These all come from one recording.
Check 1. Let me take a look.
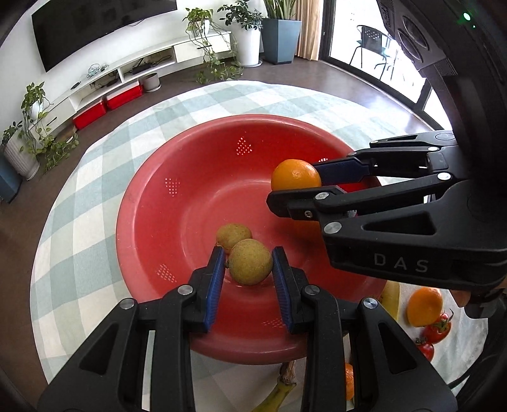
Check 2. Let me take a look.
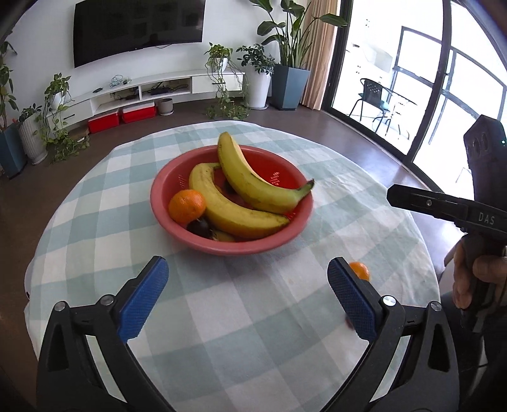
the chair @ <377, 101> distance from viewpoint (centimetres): 185
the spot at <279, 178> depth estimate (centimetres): 28
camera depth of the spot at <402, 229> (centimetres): 27
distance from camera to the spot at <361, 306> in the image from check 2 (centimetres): 7
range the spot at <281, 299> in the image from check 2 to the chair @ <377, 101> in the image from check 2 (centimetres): 271
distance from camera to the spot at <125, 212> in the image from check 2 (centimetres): 25
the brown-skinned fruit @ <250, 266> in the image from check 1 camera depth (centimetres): 11
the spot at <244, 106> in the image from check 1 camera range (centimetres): 29
